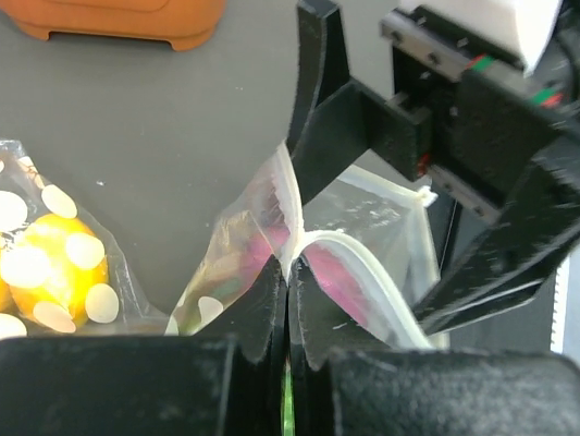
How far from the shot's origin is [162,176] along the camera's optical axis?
40.8 cm

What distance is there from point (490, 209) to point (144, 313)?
269 mm

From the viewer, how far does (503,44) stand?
0.138 metres

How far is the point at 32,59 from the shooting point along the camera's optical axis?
0.432 metres

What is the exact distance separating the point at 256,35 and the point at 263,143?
15.7 centimetres

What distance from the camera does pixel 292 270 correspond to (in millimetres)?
130

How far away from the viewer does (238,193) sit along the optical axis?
1.374ft

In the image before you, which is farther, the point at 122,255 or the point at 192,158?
the point at 192,158

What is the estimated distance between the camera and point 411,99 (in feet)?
0.657

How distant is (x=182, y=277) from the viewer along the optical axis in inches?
14.64

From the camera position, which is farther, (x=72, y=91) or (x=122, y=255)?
(x=72, y=91)

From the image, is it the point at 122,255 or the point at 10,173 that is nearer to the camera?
the point at 10,173

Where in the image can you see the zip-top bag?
(247, 242)

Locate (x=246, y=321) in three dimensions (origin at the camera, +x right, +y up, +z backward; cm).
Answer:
(-0.9, -2.2, -9.1)

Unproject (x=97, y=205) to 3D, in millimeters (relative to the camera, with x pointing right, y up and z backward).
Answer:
(-175, 11, -383)

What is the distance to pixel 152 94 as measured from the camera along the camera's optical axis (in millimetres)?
445

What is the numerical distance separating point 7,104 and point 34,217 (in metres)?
0.185

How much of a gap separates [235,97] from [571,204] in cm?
39.3
